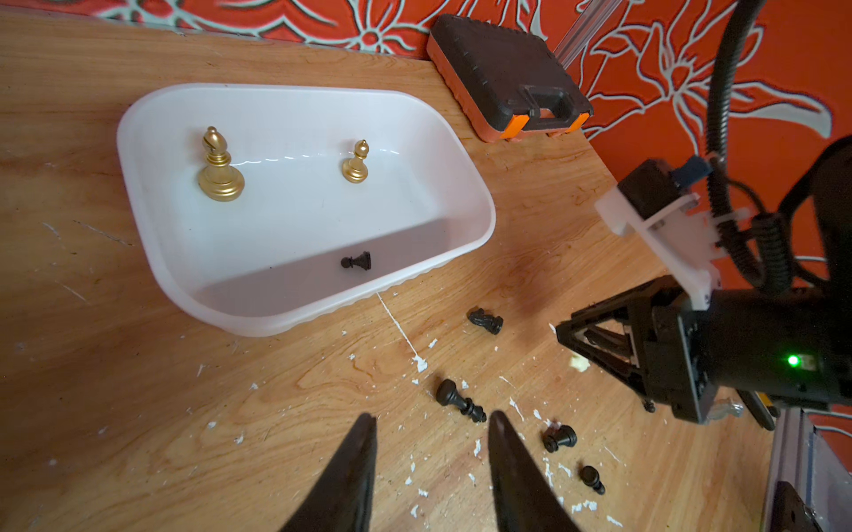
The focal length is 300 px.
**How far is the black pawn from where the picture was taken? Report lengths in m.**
0.253 meters

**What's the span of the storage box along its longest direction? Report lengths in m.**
0.249 meters

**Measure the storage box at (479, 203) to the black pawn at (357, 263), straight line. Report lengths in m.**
0.124 meters

